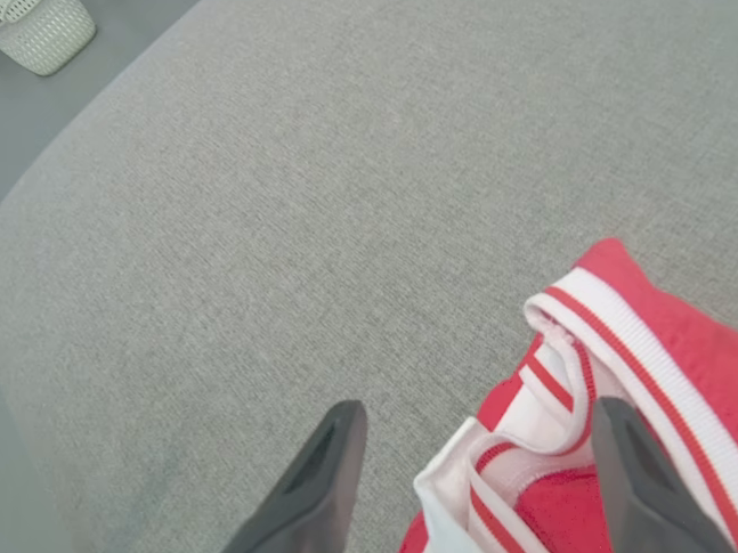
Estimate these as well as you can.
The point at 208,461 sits 23.1 cm from the camera.
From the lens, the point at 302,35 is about 36.7 cm away.
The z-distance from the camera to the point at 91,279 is 33.9 cm.
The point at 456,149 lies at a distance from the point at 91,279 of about 21.6 cm.
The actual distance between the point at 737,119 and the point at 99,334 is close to 30.8 cm.
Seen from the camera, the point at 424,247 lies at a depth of 22.7 cm.
